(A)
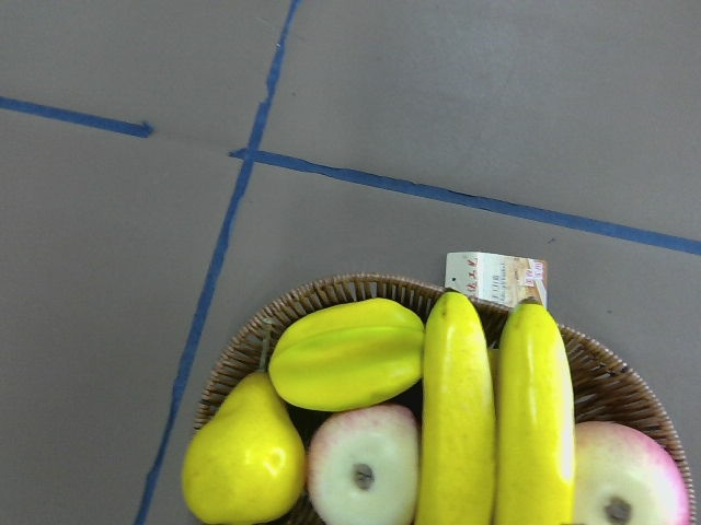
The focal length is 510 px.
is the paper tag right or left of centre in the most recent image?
right
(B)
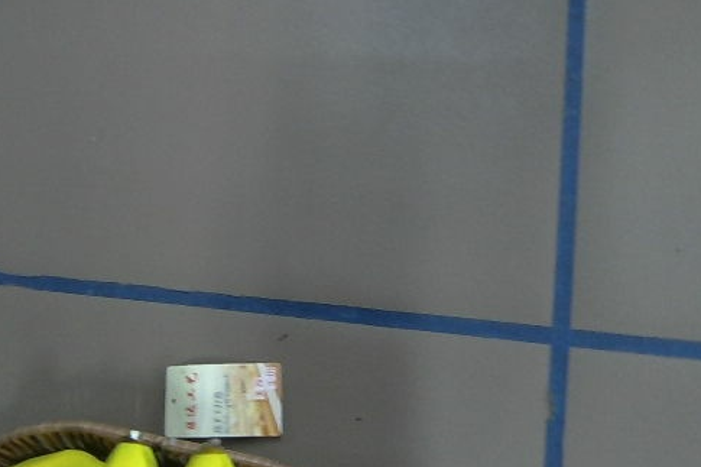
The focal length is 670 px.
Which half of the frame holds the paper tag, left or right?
left
